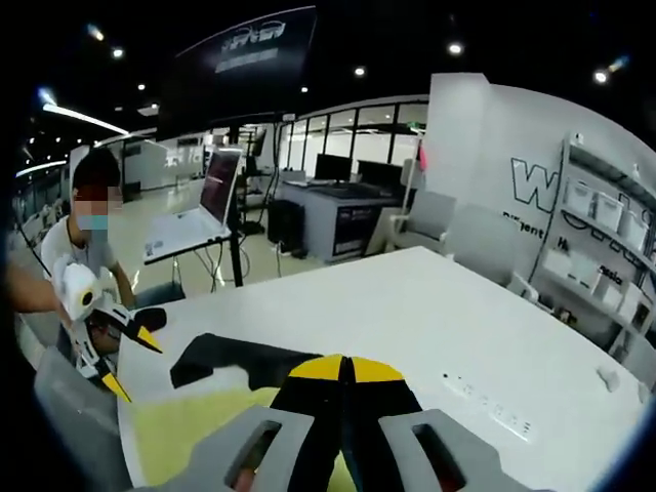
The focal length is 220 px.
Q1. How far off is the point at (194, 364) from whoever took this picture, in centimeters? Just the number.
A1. 28

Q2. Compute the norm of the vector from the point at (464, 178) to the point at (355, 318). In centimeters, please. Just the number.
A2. 220

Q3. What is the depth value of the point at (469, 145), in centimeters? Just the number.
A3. 182

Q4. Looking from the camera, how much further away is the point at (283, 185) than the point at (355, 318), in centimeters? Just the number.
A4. 229

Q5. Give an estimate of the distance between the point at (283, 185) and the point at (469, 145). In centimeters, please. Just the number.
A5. 240

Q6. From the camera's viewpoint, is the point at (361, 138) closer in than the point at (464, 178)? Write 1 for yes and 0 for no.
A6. 0

